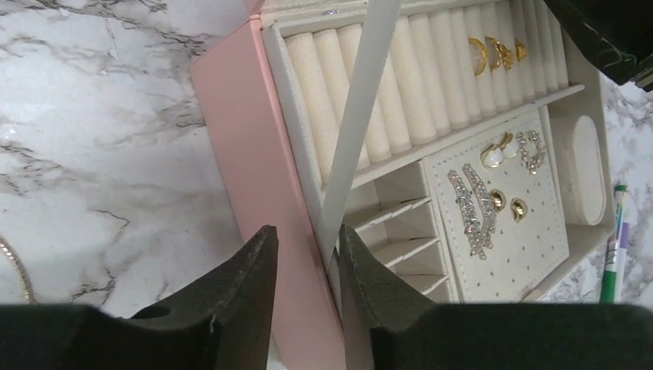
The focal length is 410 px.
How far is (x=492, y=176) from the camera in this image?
0.21m

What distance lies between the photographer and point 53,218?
0.17 meters

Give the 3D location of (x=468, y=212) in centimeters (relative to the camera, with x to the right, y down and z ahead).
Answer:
(7.0, 1.4, 20.0)

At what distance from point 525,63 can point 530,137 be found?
1.75 inches

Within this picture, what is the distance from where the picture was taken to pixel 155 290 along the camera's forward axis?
19.5cm

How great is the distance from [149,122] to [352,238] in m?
0.12

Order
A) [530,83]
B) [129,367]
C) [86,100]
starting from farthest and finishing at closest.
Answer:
1. [530,83]
2. [86,100]
3. [129,367]

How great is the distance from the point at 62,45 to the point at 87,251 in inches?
3.50

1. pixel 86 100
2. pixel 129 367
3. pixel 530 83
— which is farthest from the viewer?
pixel 530 83

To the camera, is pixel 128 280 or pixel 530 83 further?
pixel 530 83

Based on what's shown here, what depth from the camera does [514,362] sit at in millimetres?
31

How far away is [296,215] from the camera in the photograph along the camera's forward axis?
14.7 centimetres

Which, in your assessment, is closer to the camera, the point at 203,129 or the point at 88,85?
the point at 88,85

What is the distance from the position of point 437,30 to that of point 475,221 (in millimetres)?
95

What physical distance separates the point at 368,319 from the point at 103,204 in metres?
0.16

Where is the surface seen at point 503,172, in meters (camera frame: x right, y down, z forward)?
(0.094, -0.007, 0.216)

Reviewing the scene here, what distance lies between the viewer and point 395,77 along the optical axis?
0.599ft

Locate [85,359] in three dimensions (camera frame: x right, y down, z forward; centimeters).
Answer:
(-2.1, 1.5, 3.5)

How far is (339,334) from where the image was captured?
15.2 centimetres

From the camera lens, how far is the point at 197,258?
0.20m

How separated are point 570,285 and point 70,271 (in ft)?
1.46

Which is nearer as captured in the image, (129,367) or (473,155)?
(129,367)

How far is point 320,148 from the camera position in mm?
156
